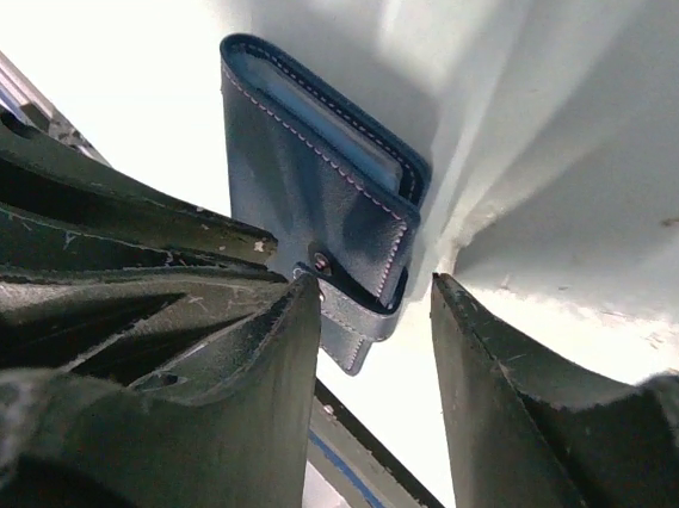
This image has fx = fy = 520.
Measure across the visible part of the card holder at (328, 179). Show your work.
Real size ≈ 9.0 cm
Edges: (225, 38), (402, 297)
Size in pixels = √((402 − 225)² + (297 − 38)²) = 314 px
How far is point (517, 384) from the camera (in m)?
0.07
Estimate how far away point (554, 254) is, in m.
0.12
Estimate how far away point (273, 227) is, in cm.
17.4
